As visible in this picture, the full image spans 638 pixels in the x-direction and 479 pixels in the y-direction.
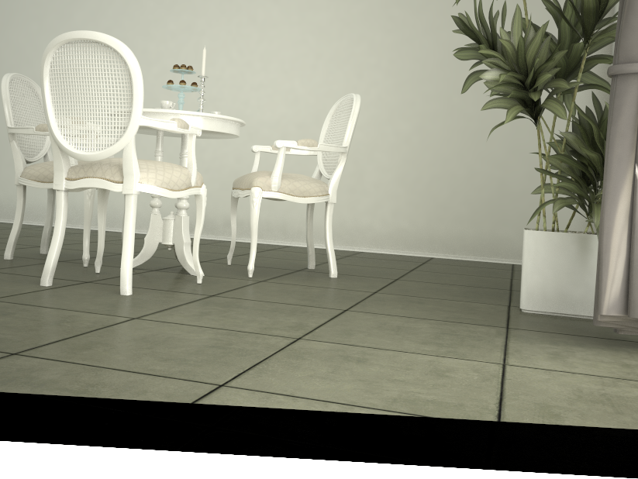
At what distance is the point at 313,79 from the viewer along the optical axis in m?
5.82

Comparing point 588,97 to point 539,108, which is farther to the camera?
point 588,97

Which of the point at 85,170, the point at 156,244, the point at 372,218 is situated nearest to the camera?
the point at 85,170

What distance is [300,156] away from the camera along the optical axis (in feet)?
19.3

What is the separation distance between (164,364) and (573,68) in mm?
2461

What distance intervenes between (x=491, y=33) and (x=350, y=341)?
5.69 ft

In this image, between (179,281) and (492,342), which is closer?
(492,342)

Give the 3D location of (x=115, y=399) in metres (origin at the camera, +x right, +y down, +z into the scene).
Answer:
(-0.52, 0.41, 1.78)

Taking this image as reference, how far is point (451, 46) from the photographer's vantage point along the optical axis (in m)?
5.49

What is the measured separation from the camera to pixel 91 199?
3608 mm

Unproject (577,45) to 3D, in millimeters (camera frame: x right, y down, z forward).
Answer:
(1189, -893, 3117)

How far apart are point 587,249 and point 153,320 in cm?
180

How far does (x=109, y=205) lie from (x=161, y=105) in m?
3.28

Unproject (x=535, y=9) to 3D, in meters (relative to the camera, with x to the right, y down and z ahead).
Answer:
(1.70, -1.81, 5.30)

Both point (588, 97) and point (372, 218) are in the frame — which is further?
point (372, 218)

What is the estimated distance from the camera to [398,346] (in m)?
2.15

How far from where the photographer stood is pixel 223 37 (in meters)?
6.04

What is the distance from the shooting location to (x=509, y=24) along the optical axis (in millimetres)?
5353

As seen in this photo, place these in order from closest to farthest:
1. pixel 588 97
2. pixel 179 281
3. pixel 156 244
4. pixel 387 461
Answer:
pixel 387 461
pixel 179 281
pixel 156 244
pixel 588 97

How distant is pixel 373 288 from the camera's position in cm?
347

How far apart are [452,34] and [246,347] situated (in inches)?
165

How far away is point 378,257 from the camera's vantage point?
5.28 meters

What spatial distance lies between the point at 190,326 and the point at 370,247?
142 inches
